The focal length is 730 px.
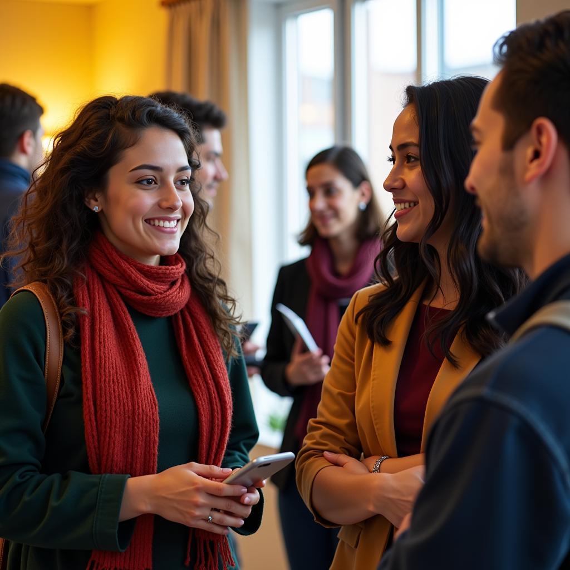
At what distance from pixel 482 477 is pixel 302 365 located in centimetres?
189

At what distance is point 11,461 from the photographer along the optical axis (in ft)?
5.03

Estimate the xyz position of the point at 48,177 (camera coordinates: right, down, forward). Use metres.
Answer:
(-0.61, -0.28, 1.87)

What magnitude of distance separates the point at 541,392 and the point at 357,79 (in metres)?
3.45

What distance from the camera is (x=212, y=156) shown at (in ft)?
10.8

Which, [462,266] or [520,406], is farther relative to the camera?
[462,266]

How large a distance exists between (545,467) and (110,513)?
102cm

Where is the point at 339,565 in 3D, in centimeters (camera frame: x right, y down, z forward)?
(13, 67, 174)

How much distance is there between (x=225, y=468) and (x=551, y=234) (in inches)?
38.4

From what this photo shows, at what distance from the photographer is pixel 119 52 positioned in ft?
18.2

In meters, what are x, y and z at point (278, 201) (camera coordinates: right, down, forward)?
(-0.04, -0.53, 4.61)

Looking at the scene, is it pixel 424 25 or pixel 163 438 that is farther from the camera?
pixel 424 25

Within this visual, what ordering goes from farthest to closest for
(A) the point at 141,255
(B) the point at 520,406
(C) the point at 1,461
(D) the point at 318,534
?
1. (D) the point at 318,534
2. (A) the point at 141,255
3. (C) the point at 1,461
4. (B) the point at 520,406

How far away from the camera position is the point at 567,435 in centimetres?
86

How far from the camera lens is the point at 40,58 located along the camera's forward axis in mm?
5758

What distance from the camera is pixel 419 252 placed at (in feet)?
5.59

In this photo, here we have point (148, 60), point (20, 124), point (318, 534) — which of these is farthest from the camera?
point (148, 60)

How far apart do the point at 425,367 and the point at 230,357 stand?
0.57 metres

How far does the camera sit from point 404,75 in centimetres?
376

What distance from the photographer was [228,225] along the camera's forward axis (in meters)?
4.35

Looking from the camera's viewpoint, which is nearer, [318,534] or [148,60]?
[318,534]

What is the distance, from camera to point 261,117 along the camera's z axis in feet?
14.6

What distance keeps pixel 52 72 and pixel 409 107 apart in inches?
190
